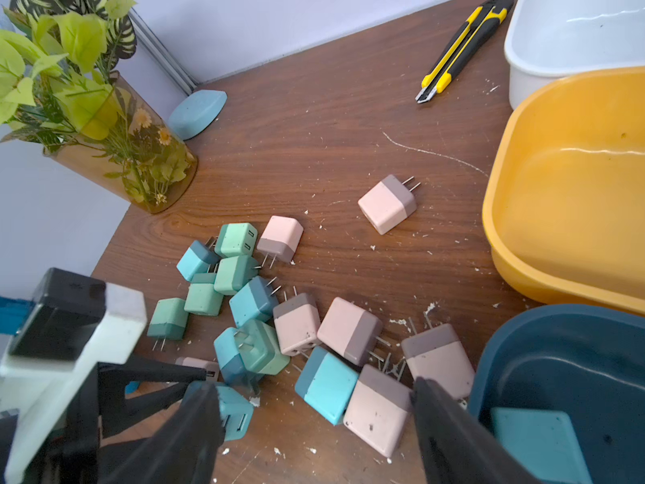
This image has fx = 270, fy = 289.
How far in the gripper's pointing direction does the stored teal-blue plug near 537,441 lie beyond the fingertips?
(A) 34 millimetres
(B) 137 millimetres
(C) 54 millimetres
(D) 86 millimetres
A
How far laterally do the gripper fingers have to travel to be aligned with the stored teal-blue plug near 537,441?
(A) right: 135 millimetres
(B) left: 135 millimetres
A
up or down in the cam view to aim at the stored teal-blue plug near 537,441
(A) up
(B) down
B
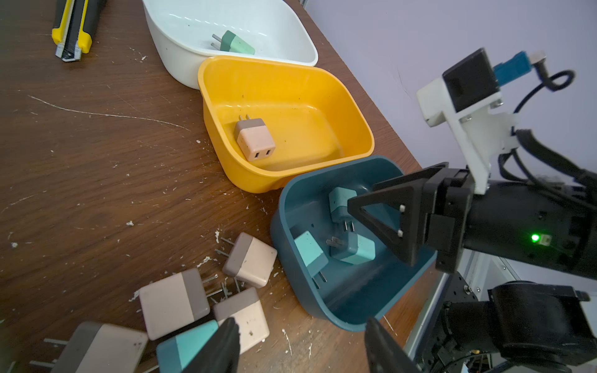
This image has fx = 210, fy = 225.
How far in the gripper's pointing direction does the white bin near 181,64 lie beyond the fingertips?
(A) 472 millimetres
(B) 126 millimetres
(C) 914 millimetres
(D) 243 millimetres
D
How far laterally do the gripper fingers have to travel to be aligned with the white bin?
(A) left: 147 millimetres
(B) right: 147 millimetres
A
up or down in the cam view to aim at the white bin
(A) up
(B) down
A
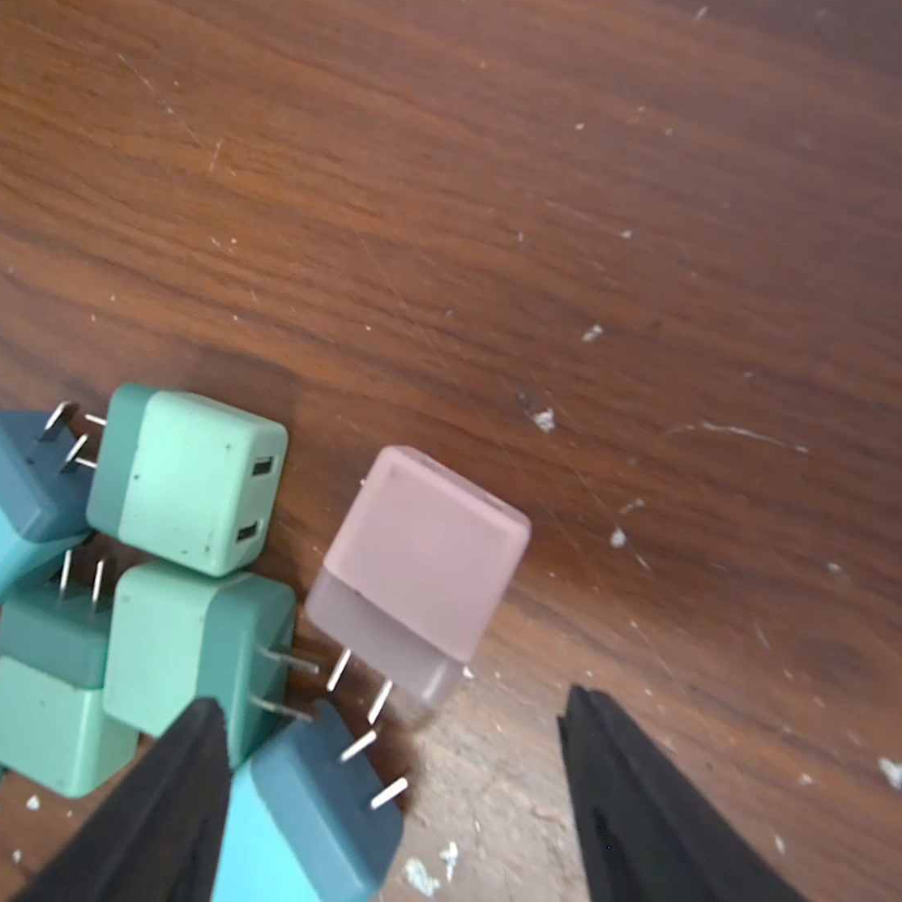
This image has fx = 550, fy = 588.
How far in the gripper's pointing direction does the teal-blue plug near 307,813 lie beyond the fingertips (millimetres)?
17 millimetres
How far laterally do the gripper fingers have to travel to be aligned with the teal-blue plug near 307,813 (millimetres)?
left: 18 millimetres
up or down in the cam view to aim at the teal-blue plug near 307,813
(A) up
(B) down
B
